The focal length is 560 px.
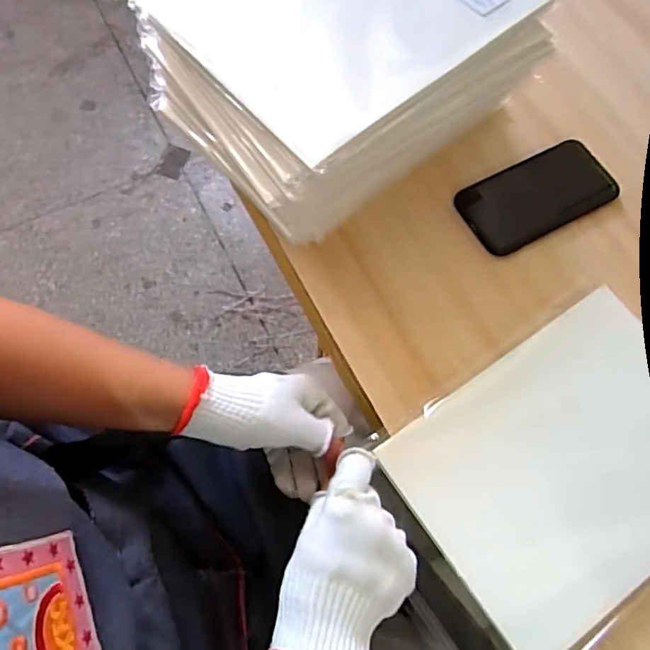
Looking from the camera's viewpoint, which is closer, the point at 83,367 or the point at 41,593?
the point at 41,593

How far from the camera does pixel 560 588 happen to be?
396mm

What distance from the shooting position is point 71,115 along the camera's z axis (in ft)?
5.094

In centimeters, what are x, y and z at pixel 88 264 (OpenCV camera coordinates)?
(-58.0, -14.9, 137.4)

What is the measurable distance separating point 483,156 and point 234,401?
1.146ft

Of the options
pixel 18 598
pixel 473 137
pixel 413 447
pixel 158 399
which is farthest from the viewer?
pixel 473 137

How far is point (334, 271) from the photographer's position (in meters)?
0.502

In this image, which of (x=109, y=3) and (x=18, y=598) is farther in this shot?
(x=109, y=3)

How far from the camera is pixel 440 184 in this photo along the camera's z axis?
537 millimetres

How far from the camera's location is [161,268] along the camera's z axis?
1.389 metres

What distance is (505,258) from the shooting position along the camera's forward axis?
51.3 cm

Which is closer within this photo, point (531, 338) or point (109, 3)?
point (531, 338)

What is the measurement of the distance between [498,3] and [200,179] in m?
1.159

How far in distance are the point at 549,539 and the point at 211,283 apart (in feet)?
3.619

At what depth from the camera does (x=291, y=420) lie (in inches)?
15.84

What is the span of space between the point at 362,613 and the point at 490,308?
0.886ft

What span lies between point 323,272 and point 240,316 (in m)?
0.850

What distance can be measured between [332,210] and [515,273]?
0.181m

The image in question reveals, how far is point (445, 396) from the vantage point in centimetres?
45.5

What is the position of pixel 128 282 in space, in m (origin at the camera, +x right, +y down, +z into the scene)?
(-0.479, -0.104, 1.366)

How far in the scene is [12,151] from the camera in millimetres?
1466

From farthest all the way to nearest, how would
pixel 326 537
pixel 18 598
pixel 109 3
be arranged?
pixel 109 3 > pixel 326 537 > pixel 18 598

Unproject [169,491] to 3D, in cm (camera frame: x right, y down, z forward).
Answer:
(-13.0, 13.9, 46.8)
